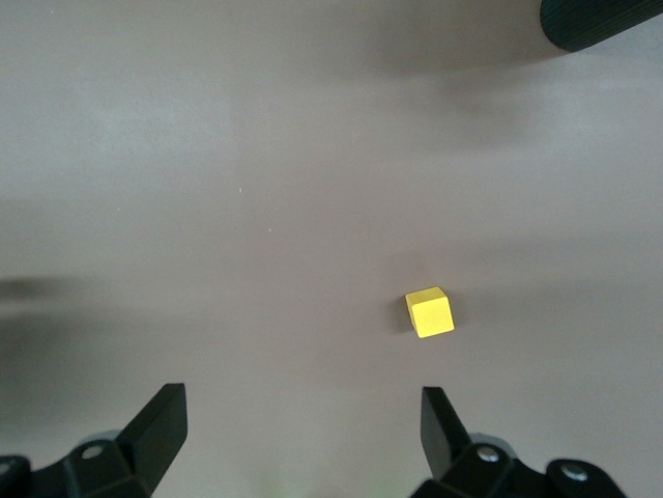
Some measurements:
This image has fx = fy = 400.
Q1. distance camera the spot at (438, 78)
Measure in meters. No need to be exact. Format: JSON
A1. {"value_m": 0.52}

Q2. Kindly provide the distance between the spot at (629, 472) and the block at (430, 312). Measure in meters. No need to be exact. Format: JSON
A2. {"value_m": 0.45}

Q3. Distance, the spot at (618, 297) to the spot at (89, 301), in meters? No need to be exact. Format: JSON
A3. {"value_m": 0.78}

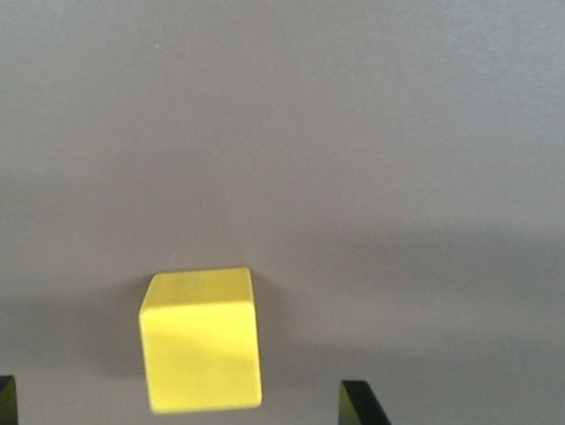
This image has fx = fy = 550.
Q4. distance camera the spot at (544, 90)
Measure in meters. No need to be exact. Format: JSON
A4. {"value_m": 0.28}

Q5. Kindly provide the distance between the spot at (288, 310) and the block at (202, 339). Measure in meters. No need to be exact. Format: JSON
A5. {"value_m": 0.06}

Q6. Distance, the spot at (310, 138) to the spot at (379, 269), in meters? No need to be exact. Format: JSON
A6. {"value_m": 0.08}

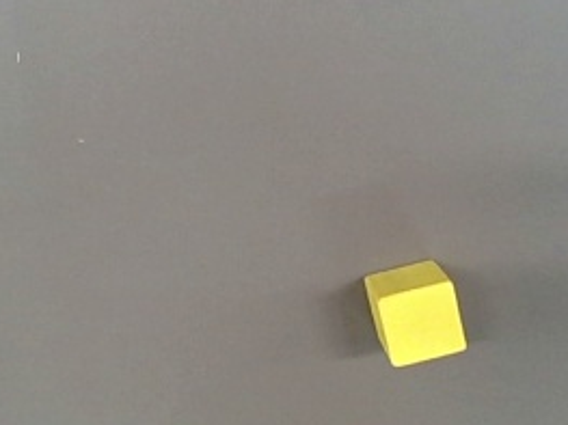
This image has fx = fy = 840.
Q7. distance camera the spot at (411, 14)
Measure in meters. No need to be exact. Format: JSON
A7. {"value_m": 0.55}

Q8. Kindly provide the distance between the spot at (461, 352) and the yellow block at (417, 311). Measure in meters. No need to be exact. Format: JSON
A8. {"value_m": 0.08}

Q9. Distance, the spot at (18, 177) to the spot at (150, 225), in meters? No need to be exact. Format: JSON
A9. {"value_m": 0.09}

